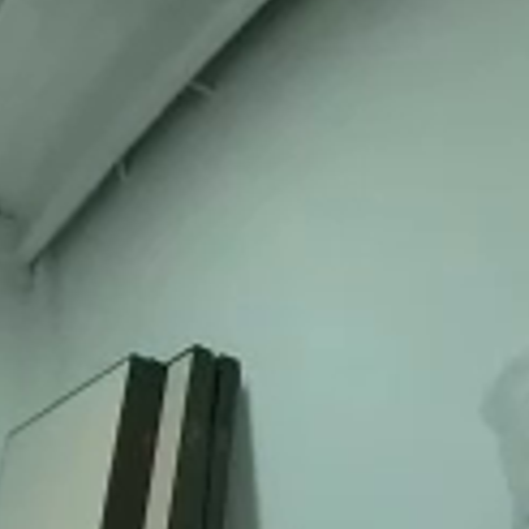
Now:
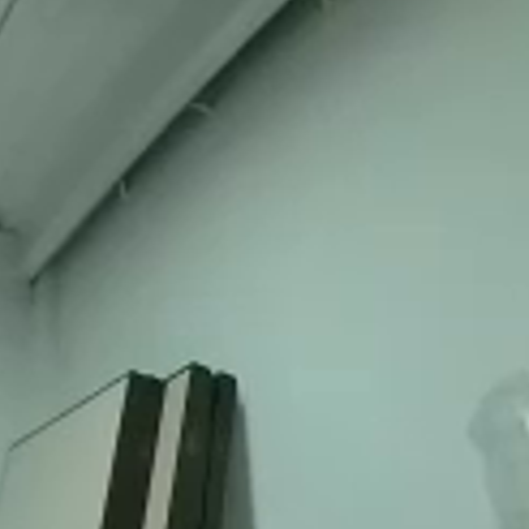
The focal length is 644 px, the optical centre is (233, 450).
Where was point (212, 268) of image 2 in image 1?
[214, 250]
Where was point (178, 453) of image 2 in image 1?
[180, 439]
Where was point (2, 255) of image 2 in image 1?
[0, 240]
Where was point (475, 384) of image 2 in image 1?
[483, 365]
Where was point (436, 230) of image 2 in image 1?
[443, 209]
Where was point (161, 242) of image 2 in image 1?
[161, 225]
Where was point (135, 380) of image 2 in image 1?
[136, 364]
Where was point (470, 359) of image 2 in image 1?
[479, 339]
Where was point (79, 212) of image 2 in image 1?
[78, 196]
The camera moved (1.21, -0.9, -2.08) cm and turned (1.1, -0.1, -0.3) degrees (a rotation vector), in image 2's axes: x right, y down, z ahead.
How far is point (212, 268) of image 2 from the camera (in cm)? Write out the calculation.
Match in image 1: (214, 250)
Lens distortion: small
With the camera's turn undone = (214, 250) rotated by (-1.1, 0.1, 0.3) degrees = (216, 263)
Parallax in y = 263 - 268 = -5 px, too small to triangulate
Estimated depth ≈ 192.4 cm
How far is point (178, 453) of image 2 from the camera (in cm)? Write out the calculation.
Match in image 1: (180, 439)
Lens distortion: small
With the camera's turn undone = (180, 439) rotated by (-1.1, 0.1, 0.3) degrees = (181, 451)
Parallax in x = 181 - 178 = 3 px, too small to triangulate
Estimated depth ≈ 160.0 cm
